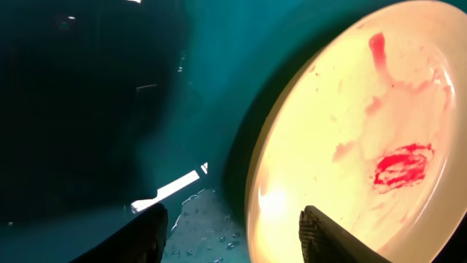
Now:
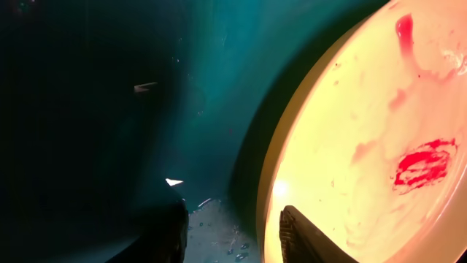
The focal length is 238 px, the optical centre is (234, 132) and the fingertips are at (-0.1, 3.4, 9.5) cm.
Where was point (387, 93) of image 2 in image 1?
[364, 100]
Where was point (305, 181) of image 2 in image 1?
[287, 175]
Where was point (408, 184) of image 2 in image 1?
[388, 184]
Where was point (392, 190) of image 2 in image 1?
[372, 189]
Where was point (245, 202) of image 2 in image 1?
[235, 193]
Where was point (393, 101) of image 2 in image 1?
[369, 106]
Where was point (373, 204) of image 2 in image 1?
[355, 200]
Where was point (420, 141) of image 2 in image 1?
[397, 144]
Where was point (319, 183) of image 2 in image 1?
[303, 179]
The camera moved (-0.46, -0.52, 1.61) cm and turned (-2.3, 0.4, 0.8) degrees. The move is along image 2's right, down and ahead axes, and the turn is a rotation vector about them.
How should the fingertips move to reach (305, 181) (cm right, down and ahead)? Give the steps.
Same point in image 1: (287, 175)
Lens distortion: small
Corrected for the turn = (287, 175) rotated by (2.3, -0.4, -0.8) degrees = (285, 164)
Shift in x = 285 - 305 = -20 px
Pixels from centre = 285 - 234 = 51 px
Depth = (focal length * move right - pixels from centre * move ahead) / shift = (238 * (-0.46) - 51 * 1.61) / (-20) = (-109.48 - 82.11) / (-20) = -191.59 / (-20) = 9.6 cm
Right of the camera = (x - centre x) * depth / focal length = (305 - 234) * 9.6 / 238 = 2.9 cm
Down from the camera = (y - centre y) * depth / focal length = (181 - 132) * 9.6 / 238 = 2.0 cm
Offset = (right, down, depth) - fingertips = (2.9, 2.0, 9.6) - (-0.1, 3.4, 9.5) = (3.0, -1.4, 0.1) cm
Is that point where the fingertips would close? maybe
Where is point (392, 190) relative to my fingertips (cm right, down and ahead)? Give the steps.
Same point in image 1: (372, 189)
Lens distortion: small
Corrected for the turn = (372, 189) rotated by (2.3, -0.4, -0.8) degrees = (369, 177)
Shift in x = 369 - 392 = -23 px
Pixels from centre = 369 - 234 = 135 px
Depth = (focal length * move right - pixels from centre * move ahead) / shift = (238 * (-0.46) - 135 * 1.61) / (-23) = (-109.48 - 217.35) / (-23) = -326.83 / (-23) = 14.2 cm
Right of the camera ~ 9.6 cm
Down from the camera ~ 3.5 cm
Offset = (right, down, depth) - fingertips = (9.6, 3.5, 14.2) - (-0.1, 3.4, 9.5) = (9.7, 0.1, 4.7) cm
Is that point where the fingertips would close? no
